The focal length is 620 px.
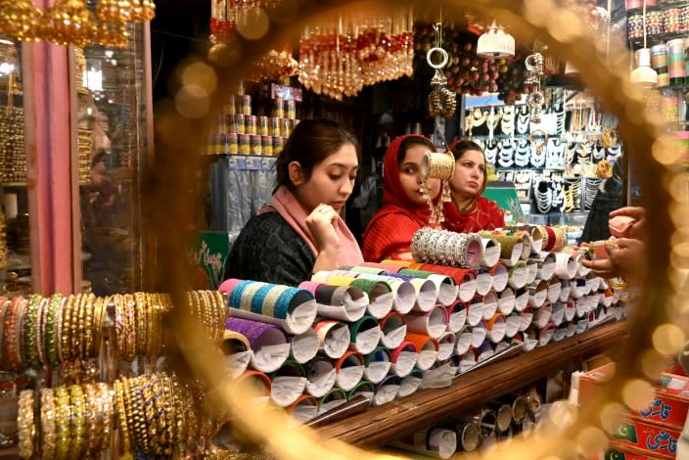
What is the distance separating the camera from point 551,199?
340 cm

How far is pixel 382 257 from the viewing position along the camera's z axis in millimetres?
1502

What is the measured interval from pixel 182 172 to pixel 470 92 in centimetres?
243

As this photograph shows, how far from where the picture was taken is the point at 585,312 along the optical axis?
137cm

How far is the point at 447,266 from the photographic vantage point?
108 cm

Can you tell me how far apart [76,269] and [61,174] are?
0.12 metres

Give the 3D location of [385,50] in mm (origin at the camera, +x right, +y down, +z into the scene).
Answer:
(115, -507, 1750)

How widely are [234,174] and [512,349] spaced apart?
3.56 feet

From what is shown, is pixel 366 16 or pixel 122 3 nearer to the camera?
pixel 366 16

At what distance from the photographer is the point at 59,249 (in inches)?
28.7

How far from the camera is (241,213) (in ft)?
7.35

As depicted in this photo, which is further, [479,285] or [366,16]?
[479,285]

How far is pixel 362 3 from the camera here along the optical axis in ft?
0.83

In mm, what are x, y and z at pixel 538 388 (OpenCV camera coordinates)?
(421, 342, 1329)

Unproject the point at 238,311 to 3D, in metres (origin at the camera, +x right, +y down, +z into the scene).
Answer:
(-0.13, 0.10, 0.75)

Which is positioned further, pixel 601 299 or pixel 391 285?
pixel 601 299

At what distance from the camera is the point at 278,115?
2364 millimetres

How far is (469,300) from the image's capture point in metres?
1.07

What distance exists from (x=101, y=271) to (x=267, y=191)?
1.53 meters

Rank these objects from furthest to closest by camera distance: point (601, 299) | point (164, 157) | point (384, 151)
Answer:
point (384, 151), point (601, 299), point (164, 157)

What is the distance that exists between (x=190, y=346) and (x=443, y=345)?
0.78 m

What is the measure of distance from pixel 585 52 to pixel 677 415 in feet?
2.26

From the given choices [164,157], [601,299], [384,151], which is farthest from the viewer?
[384,151]
